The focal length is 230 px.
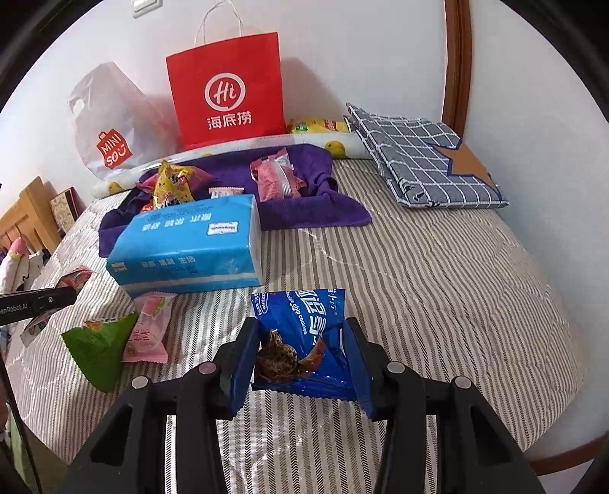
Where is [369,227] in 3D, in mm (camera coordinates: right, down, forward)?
(85, -46, 279)

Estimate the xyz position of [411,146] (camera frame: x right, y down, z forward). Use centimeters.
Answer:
(21.9, -23.4, 38.4)

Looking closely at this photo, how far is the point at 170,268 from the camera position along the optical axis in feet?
0.608

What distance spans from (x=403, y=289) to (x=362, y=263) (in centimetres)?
5.1

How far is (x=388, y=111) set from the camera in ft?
1.632

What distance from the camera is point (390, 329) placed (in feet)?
0.601

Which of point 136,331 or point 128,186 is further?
point 128,186

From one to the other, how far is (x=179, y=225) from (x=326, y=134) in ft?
1.146

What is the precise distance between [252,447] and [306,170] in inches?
14.32

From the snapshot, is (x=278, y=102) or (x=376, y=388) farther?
(x=278, y=102)

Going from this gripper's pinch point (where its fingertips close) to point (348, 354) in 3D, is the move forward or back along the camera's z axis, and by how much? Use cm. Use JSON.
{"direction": "back", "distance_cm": 3.0}

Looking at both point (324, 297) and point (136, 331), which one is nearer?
point (324, 297)

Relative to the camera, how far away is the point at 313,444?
0.125m

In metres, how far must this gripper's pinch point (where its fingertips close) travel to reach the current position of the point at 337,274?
0.109

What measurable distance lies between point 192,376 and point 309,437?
0.108m

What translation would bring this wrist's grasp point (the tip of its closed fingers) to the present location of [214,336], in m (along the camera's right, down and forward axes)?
(-0.075, 0.025, 0.054)

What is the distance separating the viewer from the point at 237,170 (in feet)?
1.285

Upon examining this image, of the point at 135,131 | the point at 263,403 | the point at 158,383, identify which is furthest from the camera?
the point at 135,131

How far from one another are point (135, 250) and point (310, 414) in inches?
8.03

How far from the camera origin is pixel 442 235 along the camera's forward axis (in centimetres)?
26.7

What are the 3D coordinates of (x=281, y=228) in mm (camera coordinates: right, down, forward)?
(-23, -43, 279)

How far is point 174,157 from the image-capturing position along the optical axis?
388 millimetres

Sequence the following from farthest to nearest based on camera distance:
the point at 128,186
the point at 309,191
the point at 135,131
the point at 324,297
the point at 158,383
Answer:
the point at 128,186, the point at 135,131, the point at 309,191, the point at 324,297, the point at 158,383

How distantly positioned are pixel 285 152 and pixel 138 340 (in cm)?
28.0

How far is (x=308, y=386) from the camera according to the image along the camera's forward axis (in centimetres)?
10.1

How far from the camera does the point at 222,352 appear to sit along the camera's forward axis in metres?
0.086

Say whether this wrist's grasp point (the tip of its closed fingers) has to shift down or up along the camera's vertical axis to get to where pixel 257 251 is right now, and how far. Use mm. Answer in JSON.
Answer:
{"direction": "up", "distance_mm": 49}
